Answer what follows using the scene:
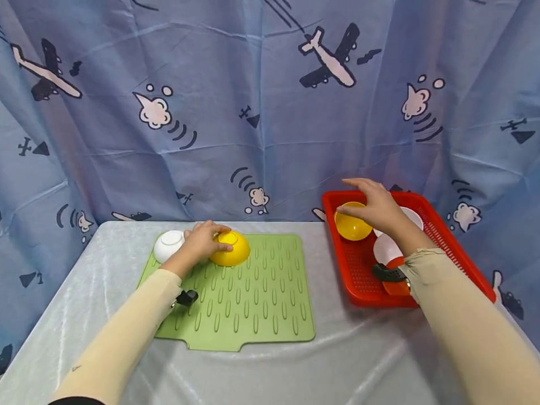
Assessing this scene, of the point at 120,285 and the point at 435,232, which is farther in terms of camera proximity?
the point at 435,232

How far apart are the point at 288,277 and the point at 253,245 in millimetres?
133

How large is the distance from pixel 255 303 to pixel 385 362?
26.8 centimetres

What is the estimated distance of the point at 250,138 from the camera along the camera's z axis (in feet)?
2.157

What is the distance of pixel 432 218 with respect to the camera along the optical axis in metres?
0.713

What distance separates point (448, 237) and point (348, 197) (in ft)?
0.785

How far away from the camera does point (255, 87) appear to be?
57.7cm

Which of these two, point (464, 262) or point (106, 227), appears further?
point (106, 227)

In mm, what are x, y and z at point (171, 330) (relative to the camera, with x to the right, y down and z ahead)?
(-205, 294, 537)

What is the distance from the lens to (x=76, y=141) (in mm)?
648

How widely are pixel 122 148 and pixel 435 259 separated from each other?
27.62 inches

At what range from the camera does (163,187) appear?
71.3 cm

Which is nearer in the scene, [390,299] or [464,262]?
[390,299]

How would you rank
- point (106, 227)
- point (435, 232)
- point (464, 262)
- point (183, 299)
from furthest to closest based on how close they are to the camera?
point (106, 227) > point (435, 232) > point (464, 262) > point (183, 299)

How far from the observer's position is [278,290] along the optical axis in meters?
0.628

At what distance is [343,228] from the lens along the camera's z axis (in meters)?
0.755

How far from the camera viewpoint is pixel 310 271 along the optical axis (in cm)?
68.0

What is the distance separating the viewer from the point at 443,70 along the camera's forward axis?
603mm

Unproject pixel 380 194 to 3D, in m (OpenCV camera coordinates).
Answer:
(0.209, -0.016, 0.539)

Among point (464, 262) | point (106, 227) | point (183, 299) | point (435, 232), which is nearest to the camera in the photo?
point (183, 299)

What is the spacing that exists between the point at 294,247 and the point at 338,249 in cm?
15.8

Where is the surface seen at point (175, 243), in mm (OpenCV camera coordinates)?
(-241, 114, 659)

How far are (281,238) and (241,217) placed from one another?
5.59 inches
